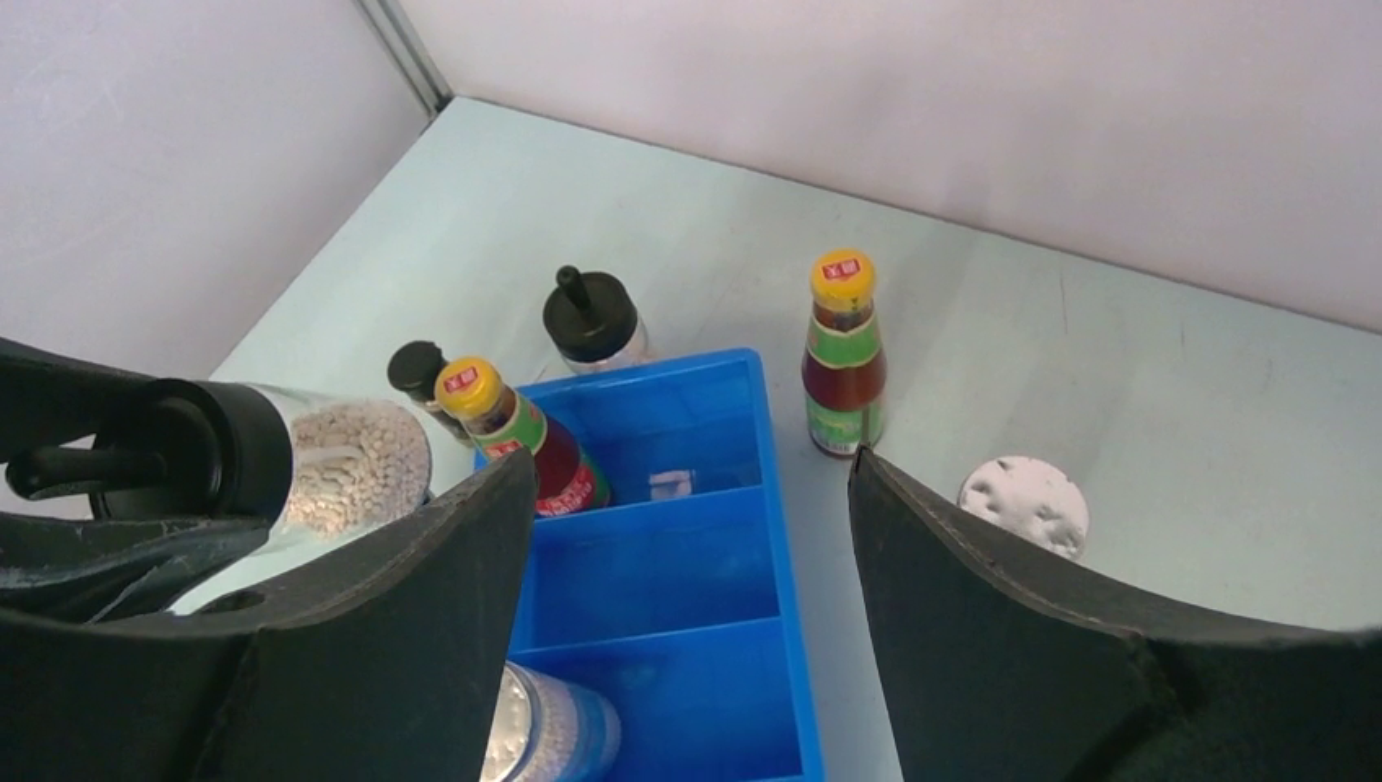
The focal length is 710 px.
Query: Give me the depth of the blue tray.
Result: about 416 mm
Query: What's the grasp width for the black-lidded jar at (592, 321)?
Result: about 64 mm
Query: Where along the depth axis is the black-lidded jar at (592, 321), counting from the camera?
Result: about 475 mm
